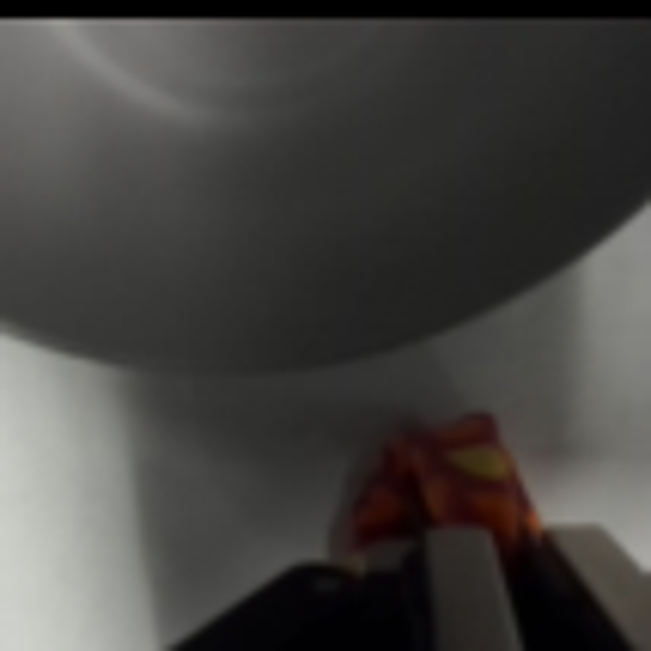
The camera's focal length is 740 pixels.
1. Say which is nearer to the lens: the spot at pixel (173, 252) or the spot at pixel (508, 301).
the spot at pixel (508, 301)
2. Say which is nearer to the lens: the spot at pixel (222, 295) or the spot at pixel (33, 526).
the spot at pixel (222, 295)
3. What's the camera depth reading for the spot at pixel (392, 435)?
178 mm
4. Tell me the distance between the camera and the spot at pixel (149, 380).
173 mm
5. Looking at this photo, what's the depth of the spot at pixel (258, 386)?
175 mm
